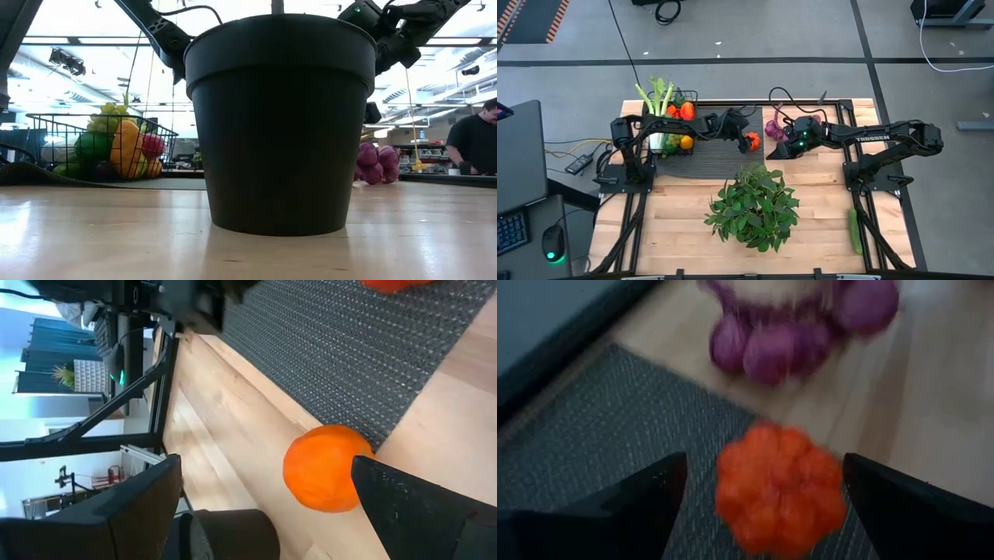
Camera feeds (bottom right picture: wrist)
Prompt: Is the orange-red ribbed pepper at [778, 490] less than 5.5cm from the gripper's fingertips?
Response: Yes.

